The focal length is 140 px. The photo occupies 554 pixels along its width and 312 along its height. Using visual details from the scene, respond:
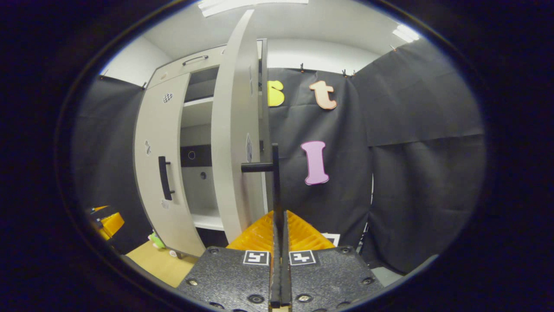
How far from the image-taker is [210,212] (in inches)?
21.92

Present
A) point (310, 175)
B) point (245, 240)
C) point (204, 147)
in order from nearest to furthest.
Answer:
point (245, 240)
point (204, 147)
point (310, 175)

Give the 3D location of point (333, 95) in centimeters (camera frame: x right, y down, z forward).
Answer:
(43.3, -56.1, 91.9)

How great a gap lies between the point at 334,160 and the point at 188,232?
0.94 metres

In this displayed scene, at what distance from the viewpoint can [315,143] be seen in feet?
2.98

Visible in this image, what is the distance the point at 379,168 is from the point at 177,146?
3.828ft

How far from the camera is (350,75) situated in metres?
0.92

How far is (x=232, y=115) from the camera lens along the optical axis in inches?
3.97

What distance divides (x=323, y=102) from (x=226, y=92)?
99.5 centimetres

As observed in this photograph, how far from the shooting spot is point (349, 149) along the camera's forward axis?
910 millimetres

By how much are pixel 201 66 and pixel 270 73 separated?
0.75 meters

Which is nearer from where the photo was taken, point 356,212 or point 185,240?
point 185,240

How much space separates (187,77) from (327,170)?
3.195ft

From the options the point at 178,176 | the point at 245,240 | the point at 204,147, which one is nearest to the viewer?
the point at 245,240

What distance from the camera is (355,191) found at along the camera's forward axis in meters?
0.90

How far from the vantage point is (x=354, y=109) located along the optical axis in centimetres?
90.8

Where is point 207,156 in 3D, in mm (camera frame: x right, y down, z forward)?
(-350, -18, 628)

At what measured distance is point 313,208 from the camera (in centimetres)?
90.8

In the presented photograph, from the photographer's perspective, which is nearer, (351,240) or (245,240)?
(245,240)

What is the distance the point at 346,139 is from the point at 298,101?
18.84 inches

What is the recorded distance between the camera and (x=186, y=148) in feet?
2.04

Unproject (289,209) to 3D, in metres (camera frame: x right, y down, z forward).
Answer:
(0.082, 0.400, 0.911)

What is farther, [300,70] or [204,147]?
[300,70]
